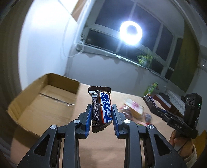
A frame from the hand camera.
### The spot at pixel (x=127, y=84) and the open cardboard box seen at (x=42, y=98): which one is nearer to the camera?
The open cardboard box seen at (x=42, y=98).

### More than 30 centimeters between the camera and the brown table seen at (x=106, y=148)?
No.

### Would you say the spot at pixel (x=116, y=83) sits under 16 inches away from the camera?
No.

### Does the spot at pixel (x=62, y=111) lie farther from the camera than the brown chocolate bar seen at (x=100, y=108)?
Yes.

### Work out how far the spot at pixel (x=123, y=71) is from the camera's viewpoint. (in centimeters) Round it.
~87 centimeters.

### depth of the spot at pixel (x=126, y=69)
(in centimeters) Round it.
~87 centimeters.

